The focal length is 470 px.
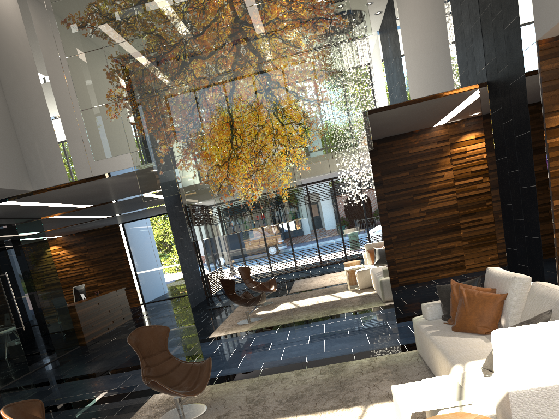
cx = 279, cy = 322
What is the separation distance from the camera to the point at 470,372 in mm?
3149

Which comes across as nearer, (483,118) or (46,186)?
(483,118)

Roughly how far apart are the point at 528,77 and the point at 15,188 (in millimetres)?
6186

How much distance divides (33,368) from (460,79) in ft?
27.0

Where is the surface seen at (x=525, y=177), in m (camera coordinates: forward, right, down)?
(5.18, 2.71, -1.60)

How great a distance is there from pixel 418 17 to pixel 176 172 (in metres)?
3.48

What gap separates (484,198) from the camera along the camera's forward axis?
8774mm

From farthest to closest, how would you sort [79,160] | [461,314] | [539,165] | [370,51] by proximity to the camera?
[79,160], [370,51], [539,165], [461,314]

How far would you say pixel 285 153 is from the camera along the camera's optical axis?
5.28 meters

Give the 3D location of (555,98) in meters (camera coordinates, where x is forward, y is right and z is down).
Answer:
(4.52, 2.65, -2.15)

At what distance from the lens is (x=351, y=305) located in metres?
6.51

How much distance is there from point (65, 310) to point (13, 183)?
4.21 m

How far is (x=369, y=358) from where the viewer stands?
206 inches

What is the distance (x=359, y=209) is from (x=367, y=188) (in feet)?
0.94

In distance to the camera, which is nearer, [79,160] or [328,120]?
[328,120]

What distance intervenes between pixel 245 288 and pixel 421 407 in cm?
423

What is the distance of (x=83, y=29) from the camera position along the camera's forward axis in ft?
17.0

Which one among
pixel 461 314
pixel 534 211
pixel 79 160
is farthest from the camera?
pixel 79 160

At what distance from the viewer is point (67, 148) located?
6406mm

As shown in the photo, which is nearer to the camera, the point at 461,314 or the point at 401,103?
the point at 461,314

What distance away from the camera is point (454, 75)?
5.78 m

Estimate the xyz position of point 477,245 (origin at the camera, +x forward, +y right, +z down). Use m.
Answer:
(8.98, 3.78, -1.48)

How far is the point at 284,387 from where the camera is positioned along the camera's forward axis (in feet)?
16.1
